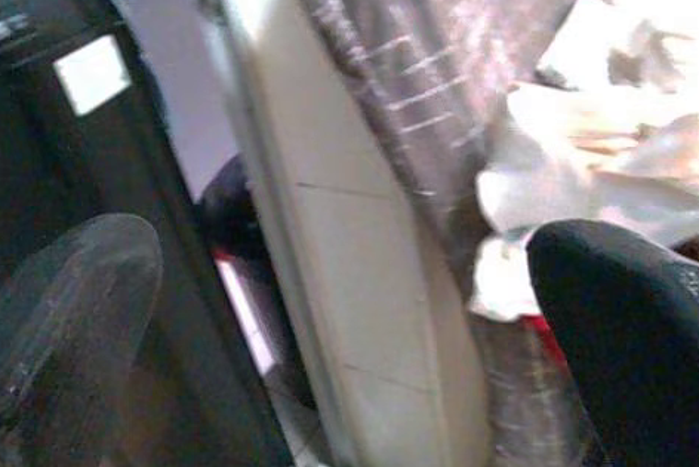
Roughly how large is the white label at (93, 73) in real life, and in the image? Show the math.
Real size ≈ 4.7 cm
Edges: (81, 49), (106, 99)
Apparent size = √((106 − 81)² + (99 − 49)²) = 56 px
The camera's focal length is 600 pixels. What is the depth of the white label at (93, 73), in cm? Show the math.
Distance = focal length × real size / apparent size = 600 × 4.7 / 56 = 50.4 cm
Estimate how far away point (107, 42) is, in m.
0.526
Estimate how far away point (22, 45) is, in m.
0.460
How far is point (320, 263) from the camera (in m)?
0.725
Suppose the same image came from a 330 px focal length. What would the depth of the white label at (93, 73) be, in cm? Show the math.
Distance = focal length × real size / apparent size = 330 × 4.7 / 56 = 27.7 cm
